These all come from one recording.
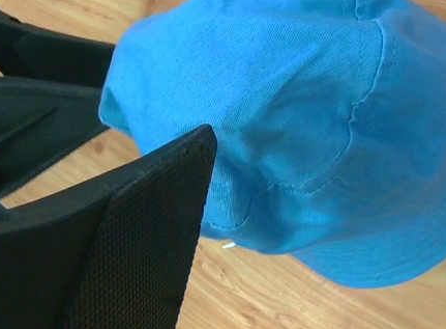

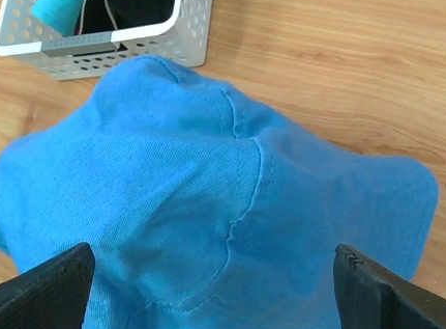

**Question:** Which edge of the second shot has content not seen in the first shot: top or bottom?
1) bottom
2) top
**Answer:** 2

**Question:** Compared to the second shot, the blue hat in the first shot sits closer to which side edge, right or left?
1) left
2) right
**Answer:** 2

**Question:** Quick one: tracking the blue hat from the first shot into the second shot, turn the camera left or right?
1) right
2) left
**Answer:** 2

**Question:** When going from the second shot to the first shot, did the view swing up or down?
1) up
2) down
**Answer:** 2

